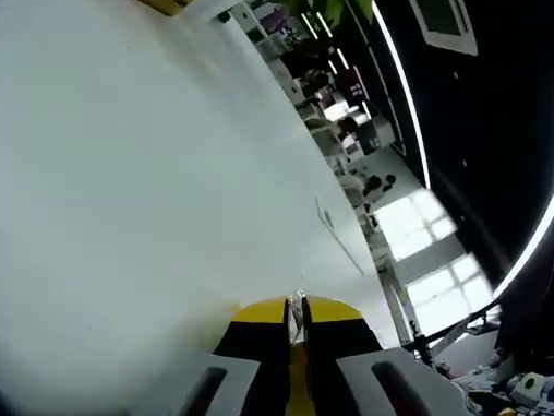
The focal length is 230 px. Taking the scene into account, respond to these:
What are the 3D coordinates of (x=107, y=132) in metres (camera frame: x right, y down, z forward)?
(-0.078, -0.032, 0.080)

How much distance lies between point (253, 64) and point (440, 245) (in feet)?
18.045

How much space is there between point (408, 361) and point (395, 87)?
5.735 meters

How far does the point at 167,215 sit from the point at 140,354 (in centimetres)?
6.4

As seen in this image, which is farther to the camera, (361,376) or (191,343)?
(191,343)

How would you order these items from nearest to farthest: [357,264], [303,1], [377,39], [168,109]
[168,109] → [303,1] → [357,264] → [377,39]

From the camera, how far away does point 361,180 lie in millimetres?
2926

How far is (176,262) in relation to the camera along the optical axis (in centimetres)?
9.4

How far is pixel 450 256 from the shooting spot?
4010 millimetres

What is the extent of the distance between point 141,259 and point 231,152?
13.5 centimetres

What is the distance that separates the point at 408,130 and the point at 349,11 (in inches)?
132.00

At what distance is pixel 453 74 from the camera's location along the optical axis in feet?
6.136

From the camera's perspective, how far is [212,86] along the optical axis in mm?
210

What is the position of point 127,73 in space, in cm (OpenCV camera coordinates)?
(-9.2, -7.6, 9.9)

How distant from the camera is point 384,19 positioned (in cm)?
247.0

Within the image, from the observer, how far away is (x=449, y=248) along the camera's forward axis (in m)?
4.110

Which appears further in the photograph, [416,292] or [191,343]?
[416,292]

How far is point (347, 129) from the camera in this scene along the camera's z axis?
8.041ft

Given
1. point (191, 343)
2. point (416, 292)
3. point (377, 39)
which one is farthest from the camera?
point (416, 292)

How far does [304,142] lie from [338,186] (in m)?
0.413

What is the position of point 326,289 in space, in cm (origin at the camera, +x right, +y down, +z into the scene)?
(5.7, 9.7, 25.6)

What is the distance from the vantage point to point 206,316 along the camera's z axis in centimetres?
9.4

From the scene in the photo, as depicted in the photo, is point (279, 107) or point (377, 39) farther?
point (377, 39)
